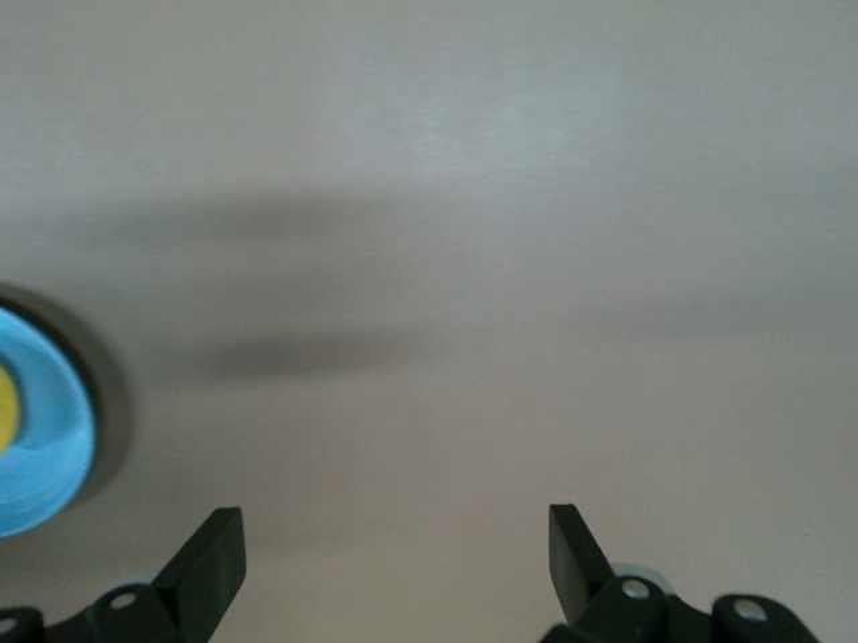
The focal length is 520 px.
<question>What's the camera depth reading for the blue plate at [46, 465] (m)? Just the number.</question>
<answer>0.405</answer>
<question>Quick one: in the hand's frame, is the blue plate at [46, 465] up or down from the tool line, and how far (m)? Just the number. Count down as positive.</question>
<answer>0.080</answer>
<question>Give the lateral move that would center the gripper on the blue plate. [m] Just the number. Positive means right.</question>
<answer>-0.291</answer>
